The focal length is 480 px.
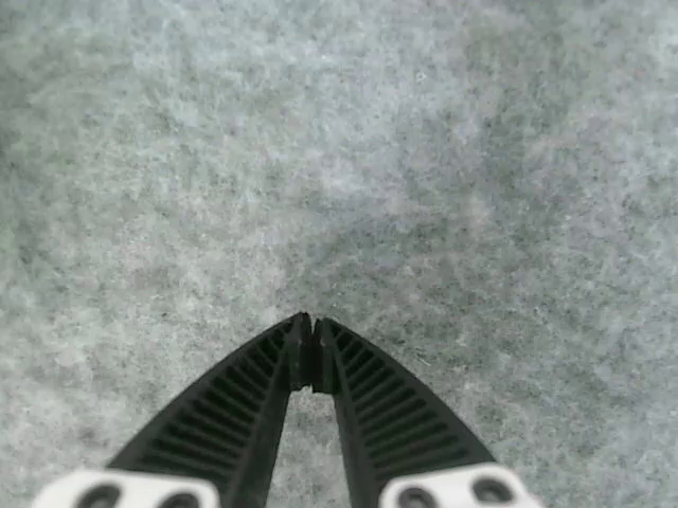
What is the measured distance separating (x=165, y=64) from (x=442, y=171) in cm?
7.9

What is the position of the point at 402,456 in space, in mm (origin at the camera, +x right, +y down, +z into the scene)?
(12, 35, 81)

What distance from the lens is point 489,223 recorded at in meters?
0.135

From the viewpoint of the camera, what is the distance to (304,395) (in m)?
0.136

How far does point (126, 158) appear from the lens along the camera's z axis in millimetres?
129

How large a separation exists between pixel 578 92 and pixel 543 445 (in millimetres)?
101

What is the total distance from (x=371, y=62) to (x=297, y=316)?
0.232 feet

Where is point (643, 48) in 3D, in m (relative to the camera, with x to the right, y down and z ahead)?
(0.086, -0.056, 0.134)

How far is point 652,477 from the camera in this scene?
0.144 metres

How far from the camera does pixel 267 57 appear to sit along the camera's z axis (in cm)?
12.8

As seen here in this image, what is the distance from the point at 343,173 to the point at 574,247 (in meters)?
0.069

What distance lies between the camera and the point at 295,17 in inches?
5.03

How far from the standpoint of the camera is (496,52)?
0.131m

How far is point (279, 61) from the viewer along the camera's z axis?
12.9 cm

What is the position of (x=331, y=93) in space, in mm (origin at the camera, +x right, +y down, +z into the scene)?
(-1, -42, 130)

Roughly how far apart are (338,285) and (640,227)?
88mm

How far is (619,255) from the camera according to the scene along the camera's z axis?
0.138m

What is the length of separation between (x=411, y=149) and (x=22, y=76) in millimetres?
105
